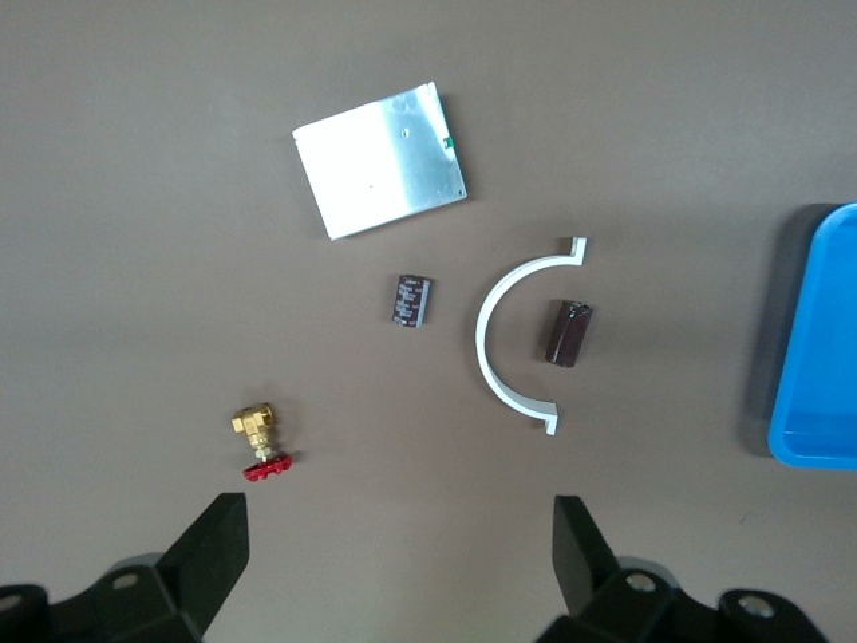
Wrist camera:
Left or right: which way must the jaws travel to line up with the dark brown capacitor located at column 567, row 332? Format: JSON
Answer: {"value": "right"}
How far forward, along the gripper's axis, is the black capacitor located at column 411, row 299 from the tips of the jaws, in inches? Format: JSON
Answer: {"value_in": 13.2}
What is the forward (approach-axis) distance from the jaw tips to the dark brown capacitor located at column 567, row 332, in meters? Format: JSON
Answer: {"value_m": 0.337}
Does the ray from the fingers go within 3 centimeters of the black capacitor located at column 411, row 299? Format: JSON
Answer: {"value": false}
